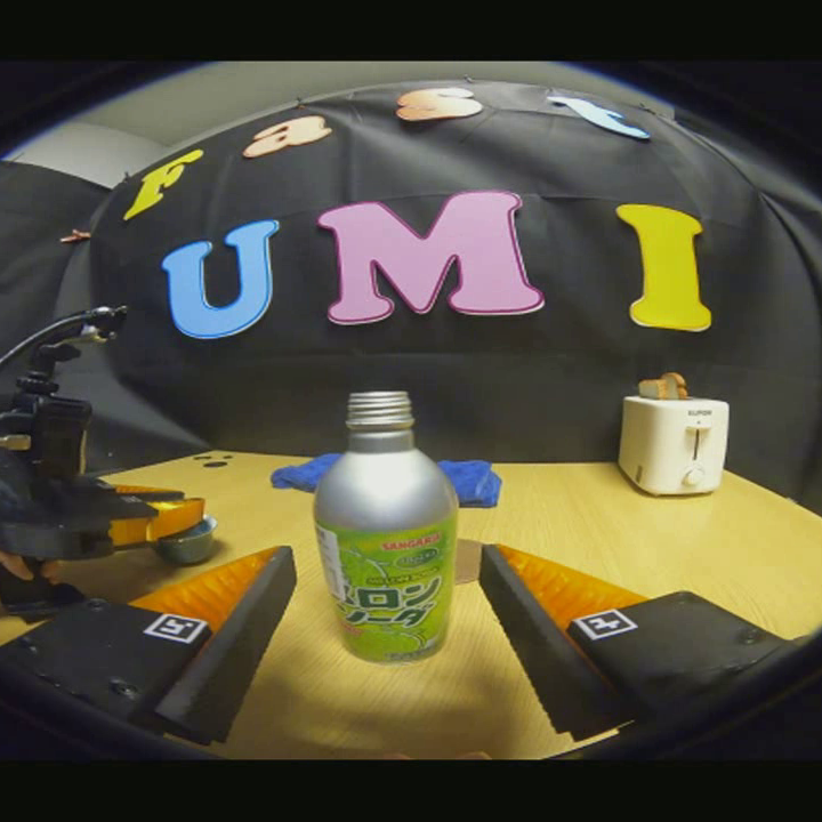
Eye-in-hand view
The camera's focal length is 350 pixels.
Input: How wide must the gripper open to fit around the bottle? Roughly is fine.
Output: ~6 centimetres
